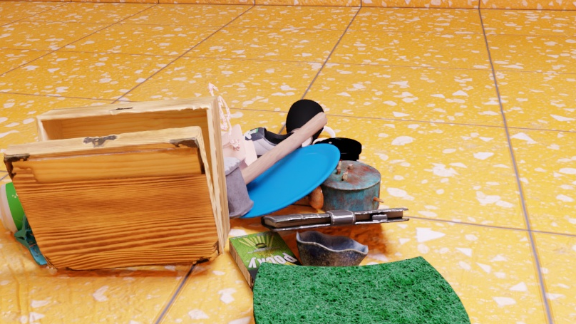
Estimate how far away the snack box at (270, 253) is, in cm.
99.1
